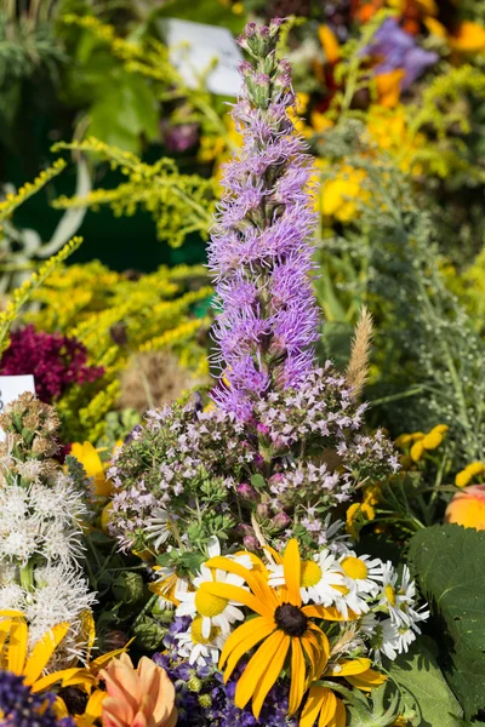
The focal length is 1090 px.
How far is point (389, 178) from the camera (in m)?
0.94
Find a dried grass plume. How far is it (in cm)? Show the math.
Position in the image: (360, 353)
Edges: (354, 396), (366, 308)
Apparent size = sqrt((366 - 354)^2 + (396 - 308)^2) = 89 px
Real size: about 5.1 cm
Depth = focal length * real size / apparent size = 1090 * 5.1 / 89 = 62.5 cm
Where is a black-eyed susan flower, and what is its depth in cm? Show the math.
Position in the image: (273, 630)
Edges: (254, 556), (290, 714)
Apparent size = sqrt((290 - 254)^2 + (714 - 556)^2) = 162 px
Real size: about 8.1 cm
Depth = focal length * real size / apparent size = 1090 * 8.1 / 162 = 54.5 cm
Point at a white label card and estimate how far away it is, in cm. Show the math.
Position in the image: (203, 53)
Edges: (159, 19), (240, 86)
Apparent size = sqrt((240 - 159)^2 + (86 - 19)^2) = 105 px
Real size: about 11.3 cm
Depth = focal length * real size / apparent size = 1090 * 11.3 / 105 = 117.3 cm
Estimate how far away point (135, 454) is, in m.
0.59
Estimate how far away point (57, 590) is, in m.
0.56
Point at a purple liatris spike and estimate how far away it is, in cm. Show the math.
Position in the image: (263, 239)
Edges: (245, 417), (274, 21)
Apparent size = sqrt((274 - 245)^2 + (417 - 21)^2) = 397 px
Real size: about 21.4 cm
Depth = focal length * real size / apparent size = 1090 * 21.4 / 397 = 58.8 cm
